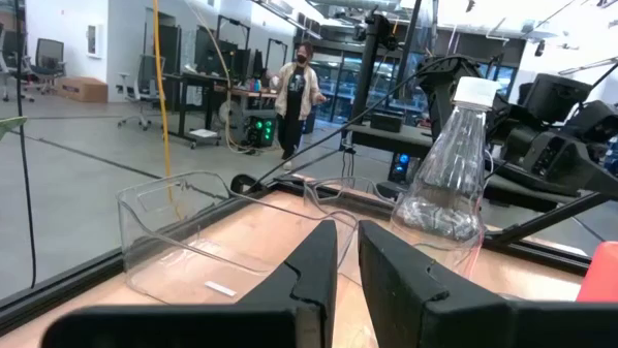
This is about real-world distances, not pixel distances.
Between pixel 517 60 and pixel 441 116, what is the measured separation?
550.9 cm

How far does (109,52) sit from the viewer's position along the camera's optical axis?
18.974 feet

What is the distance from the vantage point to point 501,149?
57.2cm

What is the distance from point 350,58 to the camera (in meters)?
5.269

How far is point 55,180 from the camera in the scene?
111.72 inches

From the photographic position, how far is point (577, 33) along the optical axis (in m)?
4.788

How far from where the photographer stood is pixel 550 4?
15.327 feet

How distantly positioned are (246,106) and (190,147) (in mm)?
1060

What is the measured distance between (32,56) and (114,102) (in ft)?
4.451

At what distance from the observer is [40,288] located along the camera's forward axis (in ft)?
1.107

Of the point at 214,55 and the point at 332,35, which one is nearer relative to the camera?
the point at 214,55

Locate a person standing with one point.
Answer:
(296, 92)

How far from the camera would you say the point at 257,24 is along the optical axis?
224.05 inches

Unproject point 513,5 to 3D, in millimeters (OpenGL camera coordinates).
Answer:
(3001, 2477, -4812)

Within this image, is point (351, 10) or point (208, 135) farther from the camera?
point (351, 10)

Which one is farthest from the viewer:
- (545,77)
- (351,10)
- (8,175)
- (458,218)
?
(351,10)

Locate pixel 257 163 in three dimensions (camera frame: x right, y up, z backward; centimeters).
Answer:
(-65.2, 13.1, -429.4)

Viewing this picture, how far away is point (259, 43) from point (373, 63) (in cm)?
497.8
